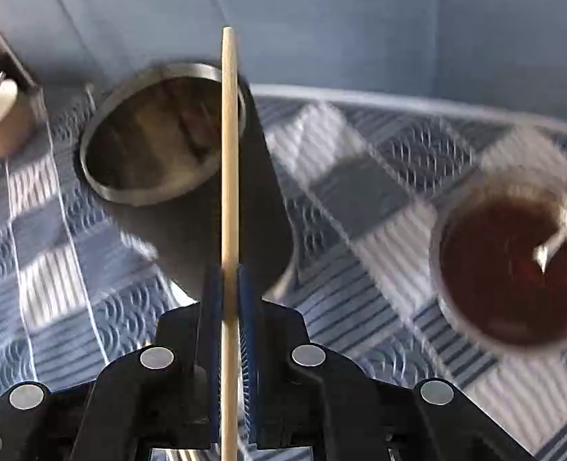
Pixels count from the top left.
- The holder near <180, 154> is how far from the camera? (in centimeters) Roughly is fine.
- around 27 cm
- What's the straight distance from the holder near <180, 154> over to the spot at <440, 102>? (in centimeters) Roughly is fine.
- around 25 cm
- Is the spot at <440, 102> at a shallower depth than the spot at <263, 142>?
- no
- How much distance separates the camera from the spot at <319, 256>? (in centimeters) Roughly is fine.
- around 33 cm
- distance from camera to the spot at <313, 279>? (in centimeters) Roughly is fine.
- around 32 cm
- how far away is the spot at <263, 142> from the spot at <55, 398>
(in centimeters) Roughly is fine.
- around 18 cm
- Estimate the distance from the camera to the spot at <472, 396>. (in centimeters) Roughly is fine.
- around 26 cm
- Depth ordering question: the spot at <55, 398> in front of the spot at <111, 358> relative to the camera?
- yes
